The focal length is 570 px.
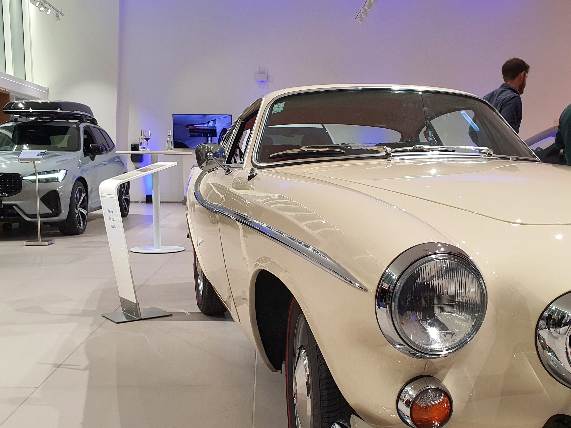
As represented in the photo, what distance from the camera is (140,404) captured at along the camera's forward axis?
234 centimetres

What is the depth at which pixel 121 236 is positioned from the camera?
137 inches

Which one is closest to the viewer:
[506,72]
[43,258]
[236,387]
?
[236,387]

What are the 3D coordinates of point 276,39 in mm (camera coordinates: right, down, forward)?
(-191, -3781, 12616)

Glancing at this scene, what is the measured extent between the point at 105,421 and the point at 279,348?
2.42ft

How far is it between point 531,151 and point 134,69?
11493 millimetres

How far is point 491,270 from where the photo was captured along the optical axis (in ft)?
3.70

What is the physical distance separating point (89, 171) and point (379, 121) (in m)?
6.43

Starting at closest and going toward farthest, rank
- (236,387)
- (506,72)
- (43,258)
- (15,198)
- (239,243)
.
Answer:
1. (239,243)
2. (236,387)
3. (506,72)
4. (43,258)
5. (15,198)

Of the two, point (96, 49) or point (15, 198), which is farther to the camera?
point (96, 49)

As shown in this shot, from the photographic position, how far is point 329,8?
1248 centimetres

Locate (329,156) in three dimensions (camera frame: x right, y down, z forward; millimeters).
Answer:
(179, -230, 2316)

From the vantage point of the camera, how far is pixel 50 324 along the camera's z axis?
11.6 feet

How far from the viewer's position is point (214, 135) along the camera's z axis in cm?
1279

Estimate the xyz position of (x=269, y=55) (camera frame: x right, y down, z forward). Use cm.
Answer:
(-34, -344, 1262)

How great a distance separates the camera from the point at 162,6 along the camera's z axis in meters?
12.7

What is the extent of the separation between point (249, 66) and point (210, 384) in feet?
35.7

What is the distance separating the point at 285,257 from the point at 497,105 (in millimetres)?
3183

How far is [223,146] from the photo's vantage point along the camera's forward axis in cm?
349

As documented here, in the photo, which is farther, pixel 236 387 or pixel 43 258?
pixel 43 258

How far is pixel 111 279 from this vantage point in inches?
192

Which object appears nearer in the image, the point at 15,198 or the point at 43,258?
the point at 43,258

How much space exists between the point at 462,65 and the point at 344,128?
34.7ft
